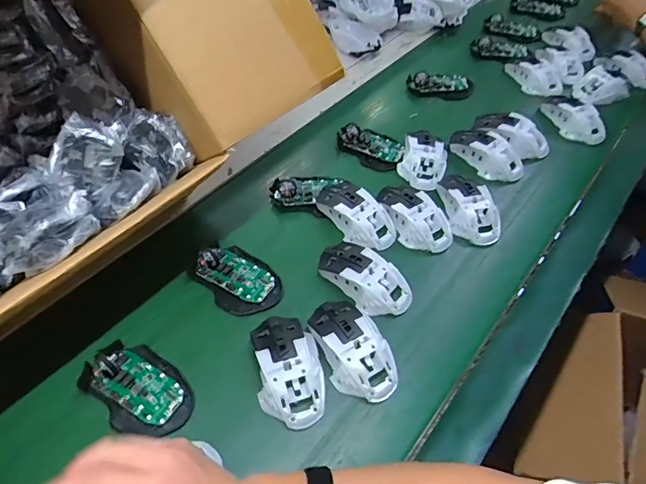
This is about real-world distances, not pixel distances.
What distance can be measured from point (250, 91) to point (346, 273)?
223 millimetres

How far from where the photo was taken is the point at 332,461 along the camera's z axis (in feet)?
1.388

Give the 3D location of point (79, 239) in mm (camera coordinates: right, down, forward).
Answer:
(-226, -2, 433)

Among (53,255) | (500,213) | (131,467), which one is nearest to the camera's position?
(131,467)

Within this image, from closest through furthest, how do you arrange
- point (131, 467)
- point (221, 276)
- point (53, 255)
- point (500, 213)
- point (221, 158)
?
point (131, 467) → point (53, 255) → point (221, 158) → point (221, 276) → point (500, 213)

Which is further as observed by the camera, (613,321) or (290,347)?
(613,321)

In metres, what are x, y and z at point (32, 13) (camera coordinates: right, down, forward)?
(-0.295, -0.231, 0.470)

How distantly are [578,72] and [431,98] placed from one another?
0.273 m

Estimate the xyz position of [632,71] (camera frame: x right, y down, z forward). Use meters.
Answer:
(0.551, -0.304, 0.827)

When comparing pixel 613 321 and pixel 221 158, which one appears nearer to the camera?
pixel 221 158

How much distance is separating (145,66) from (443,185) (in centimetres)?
38.7

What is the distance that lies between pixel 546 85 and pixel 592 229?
0.312 m

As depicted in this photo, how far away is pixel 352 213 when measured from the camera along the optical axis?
1.879 ft

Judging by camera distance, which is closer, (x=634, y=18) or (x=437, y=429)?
(x=437, y=429)

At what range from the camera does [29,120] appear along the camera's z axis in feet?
1.523

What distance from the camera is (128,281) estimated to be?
2.464ft

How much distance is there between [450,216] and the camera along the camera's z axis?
23.70 inches

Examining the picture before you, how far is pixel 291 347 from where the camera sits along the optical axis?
0.462 metres

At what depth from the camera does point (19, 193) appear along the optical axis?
0.463 m

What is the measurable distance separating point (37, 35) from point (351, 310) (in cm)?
43.2

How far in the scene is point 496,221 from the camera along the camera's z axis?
1.948 feet

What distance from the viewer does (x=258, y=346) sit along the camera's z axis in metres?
0.469

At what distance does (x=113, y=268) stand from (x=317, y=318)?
0.406 metres
